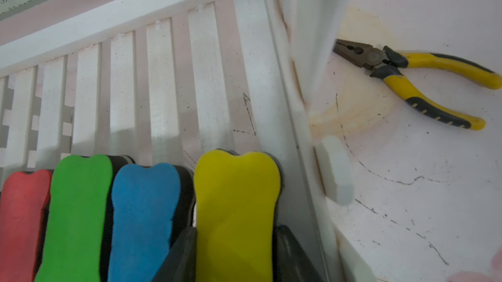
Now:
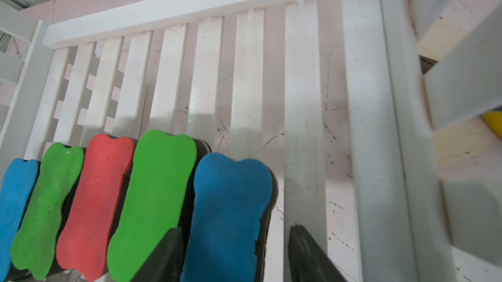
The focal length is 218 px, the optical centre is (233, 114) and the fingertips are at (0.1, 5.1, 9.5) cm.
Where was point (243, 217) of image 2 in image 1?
[157, 219]
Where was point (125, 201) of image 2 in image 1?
[46, 235]
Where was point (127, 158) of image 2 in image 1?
[44, 191]
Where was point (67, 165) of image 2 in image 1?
out of view
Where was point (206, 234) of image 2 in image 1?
[126, 244]
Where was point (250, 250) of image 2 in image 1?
[165, 249]
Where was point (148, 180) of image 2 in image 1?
[67, 208]
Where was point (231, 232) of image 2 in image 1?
[148, 236]
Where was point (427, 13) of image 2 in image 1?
[289, 5]
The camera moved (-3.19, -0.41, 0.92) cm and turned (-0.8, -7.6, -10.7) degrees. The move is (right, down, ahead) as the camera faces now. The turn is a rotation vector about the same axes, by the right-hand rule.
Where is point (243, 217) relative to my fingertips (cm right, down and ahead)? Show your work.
Match in image 1: (157, 219)
Lens distortion: small
Without the rotation = (157, 219) rotated by (0.8, 7.6, 10.7) degrees = (172, 199)
Shift in x = 172 - 243 = -71 px
Pixels from centre = 172 - 233 = -61 px
Depth = (focal length * move right - pixels from centre * move ahead) / shift = (218 * (-3.19) - (-61) * 0.92) / (-71) = (-695.42 - (-56.12)) / (-71) = -639.3 / (-71) = 9.0 cm
Right of the camera ~ 0.4 cm
Down from the camera ~ 4.0 cm
Offset = (right, down, depth) - fingertips = (0.4, 4.0, 9.0) - (0.1, 5.1, 9.5) = (0.3, -1.1, -0.5) cm
If I closed now, would that point be between the fingertips? maybe
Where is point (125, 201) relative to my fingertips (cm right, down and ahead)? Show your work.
Match in image 1: (46, 235)
Lens distortion: small
Without the rotation = (46, 235) rotated by (0.8, 7.6, 10.7) degrees = (76, 189)
Shift in x = 76 - 125 = -49 px
Pixels from centre = 76 - 233 = -157 px
Depth = (focal length * move right - pixels from centre * move ahead) / shift = (218 * (-3.19) - (-157) * 0.92) / (-49) = (-695.42 - (-144.44)) / (-49) = -550.98 / (-49) = 11.2 cm
Right of the camera ~ -5.5 cm
Down from the camera ~ 4.2 cm
Offset = (right, down, depth) - fingertips = (-5.5, 4.2, 11.2) - (0.1, 5.1, 9.5) = (-5.6, -0.9, 1.7) cm
If I closed now, would that point be between the fingertips? no
